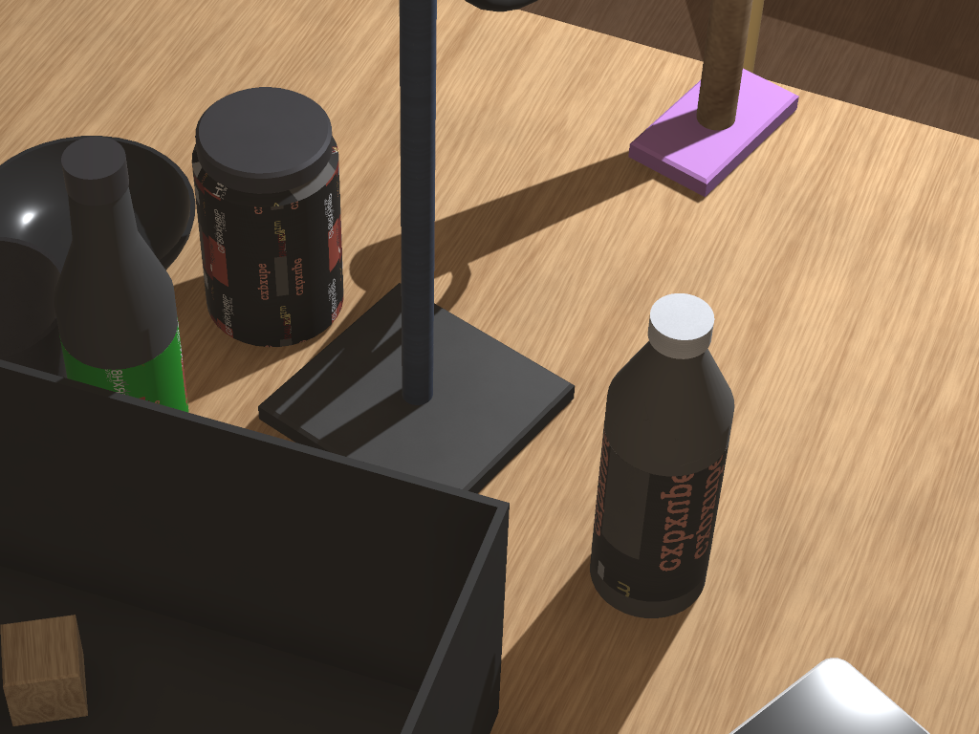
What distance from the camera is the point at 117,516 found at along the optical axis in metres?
1.062

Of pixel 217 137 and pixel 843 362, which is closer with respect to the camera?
pixel 217 137

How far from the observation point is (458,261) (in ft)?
4.253

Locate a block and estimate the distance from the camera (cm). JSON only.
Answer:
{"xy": [43, 670], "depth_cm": 104.5}

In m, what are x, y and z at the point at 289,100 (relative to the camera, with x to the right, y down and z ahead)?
(-0.110, -0.147, 1.183)

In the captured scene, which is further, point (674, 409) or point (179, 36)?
point (179, 36)

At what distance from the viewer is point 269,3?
1457 millimetres

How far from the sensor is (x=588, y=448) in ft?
3.939

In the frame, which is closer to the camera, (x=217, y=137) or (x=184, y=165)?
(x=217, y=137)

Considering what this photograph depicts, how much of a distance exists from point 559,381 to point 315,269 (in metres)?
0.151

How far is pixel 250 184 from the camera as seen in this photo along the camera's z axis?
3.765ft

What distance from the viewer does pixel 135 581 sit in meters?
1.099

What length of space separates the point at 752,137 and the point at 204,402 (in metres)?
0.394

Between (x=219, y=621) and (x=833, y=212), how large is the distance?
1.571 feet

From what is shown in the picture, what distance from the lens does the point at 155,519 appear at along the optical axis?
3.452 ft

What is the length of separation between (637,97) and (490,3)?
0.368 meters

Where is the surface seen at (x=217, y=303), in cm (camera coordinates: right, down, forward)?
(-15.6, -3.6, 123.0)

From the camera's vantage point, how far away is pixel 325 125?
117.0cm
